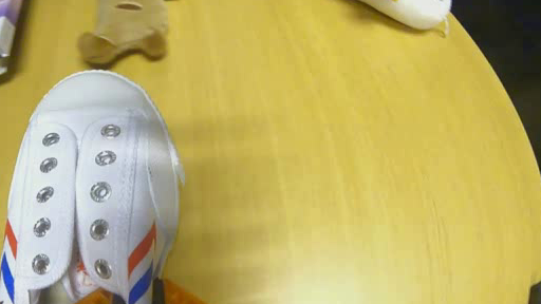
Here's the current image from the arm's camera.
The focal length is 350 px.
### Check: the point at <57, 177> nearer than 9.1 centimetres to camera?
No.

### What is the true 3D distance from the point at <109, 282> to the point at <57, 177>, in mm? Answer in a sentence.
The segment joining the point at <109, 282> and the point at <57, 177> has a length of 56 millimetres.

